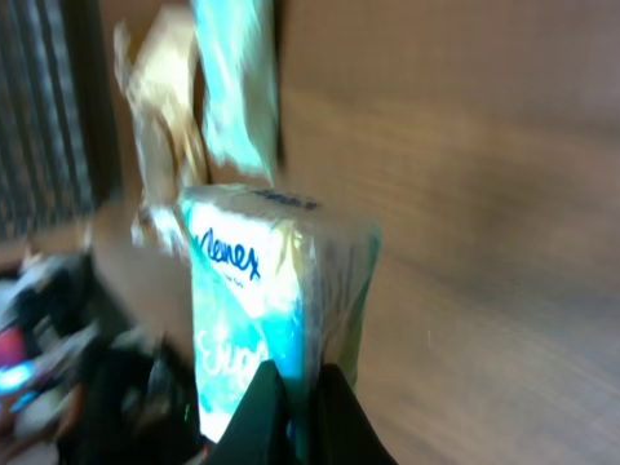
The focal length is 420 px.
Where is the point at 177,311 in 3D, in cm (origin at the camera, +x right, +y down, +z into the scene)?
(-16.9, 10.2, 53.7)

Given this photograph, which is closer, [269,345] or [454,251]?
[269,345]

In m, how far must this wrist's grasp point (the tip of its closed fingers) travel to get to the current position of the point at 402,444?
0.203

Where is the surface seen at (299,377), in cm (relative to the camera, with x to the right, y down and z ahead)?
(-0.2, 2.9, 8.4)

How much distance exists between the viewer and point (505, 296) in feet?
0.611

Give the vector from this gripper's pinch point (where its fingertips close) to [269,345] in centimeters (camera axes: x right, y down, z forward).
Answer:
(-0.9, -1.1, -0.7)

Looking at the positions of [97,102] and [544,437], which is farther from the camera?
[97,102]

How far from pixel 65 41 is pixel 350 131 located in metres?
0.445

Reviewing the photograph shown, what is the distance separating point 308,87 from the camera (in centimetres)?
25.5

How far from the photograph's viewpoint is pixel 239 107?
0.269 metres

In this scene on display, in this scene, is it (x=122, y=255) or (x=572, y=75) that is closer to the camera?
(x=572, y=75)

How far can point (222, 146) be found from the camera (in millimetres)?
310

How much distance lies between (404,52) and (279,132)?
112 mm

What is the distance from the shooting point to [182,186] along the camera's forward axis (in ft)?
1.225

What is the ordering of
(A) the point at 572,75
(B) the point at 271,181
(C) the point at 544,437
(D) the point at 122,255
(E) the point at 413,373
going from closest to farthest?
(A) the point at 572,75 → (C) the point at 544,437 → (E) the point at 413,373 → (B) the point at 271,181 → (D) the point at 122,255

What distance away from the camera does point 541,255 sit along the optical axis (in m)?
0.170

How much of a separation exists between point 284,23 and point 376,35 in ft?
0.250

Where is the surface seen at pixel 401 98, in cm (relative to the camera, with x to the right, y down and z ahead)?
(4.5, -6.6, 20.6)

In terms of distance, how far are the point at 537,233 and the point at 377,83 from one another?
106 mm

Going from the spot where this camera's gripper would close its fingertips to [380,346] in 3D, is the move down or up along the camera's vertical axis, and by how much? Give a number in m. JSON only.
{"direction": "down", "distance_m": 0.036}

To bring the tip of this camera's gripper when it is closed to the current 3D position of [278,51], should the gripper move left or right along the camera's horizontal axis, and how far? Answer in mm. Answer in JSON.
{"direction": "left", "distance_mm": 21}

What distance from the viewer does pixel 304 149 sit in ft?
0.887

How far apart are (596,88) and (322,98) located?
14.2 cm

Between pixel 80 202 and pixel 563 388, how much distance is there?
616 millimetres

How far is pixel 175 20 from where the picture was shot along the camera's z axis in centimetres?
33.3

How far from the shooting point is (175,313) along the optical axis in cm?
54.7

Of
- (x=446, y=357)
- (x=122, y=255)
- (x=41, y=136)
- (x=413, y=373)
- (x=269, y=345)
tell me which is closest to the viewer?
(x=269, y=345)
